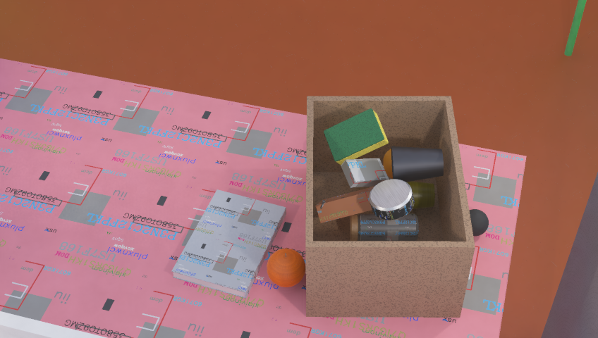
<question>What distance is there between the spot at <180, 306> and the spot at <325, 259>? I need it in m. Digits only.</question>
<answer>0.34</answer>
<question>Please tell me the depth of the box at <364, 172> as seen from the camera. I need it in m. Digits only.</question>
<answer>1.78</answer>
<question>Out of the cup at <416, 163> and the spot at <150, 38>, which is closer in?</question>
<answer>cup at <416, 163></answer>
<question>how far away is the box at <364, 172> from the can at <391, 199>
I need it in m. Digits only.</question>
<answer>0.10</answer>
